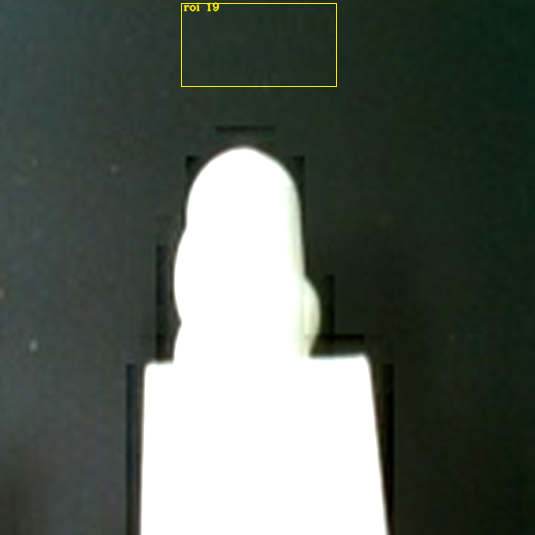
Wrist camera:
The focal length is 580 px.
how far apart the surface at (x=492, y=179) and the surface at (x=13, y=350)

about 103 mm

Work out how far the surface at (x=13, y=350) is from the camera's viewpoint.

about 111 mm

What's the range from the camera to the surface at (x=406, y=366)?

about 117 mm

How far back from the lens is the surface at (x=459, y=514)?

about 108 mm

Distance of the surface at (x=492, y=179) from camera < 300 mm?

yes

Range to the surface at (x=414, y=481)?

about 109 mm

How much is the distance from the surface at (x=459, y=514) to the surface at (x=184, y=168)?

about 68 mm

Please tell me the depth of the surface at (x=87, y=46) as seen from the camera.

about 138 mm

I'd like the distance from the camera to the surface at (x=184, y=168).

about 128 mm

